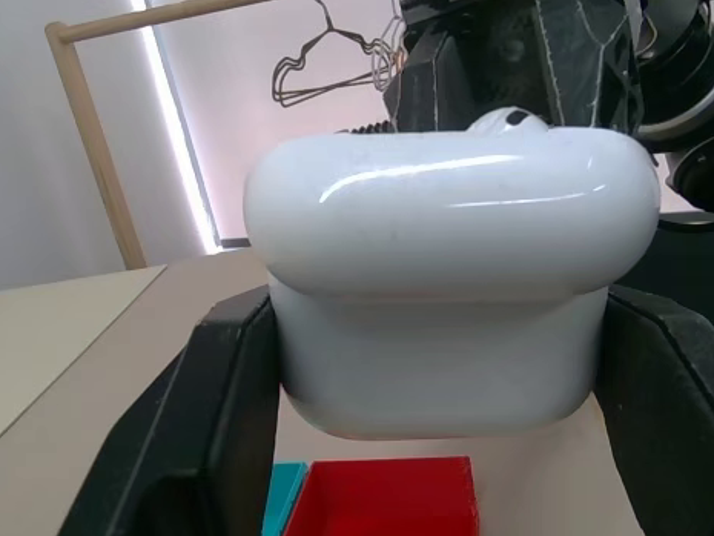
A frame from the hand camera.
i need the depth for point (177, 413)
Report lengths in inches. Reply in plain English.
Point (177, 413) sits about 2.6 inches away.
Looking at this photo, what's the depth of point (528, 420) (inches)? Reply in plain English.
Around 3.5 inches.
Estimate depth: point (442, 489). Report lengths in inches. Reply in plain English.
Its depth is about 10.5 inches.
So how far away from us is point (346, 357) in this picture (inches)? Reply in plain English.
Maybe 3.5 inches.
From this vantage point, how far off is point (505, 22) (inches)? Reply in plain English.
Somewhere near 5.5 inches.
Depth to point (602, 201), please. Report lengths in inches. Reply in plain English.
Around 2.7 inches.
